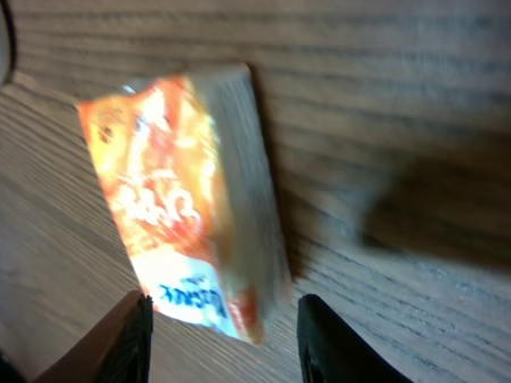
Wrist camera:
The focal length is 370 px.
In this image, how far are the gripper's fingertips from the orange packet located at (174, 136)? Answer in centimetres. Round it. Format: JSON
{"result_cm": 5}
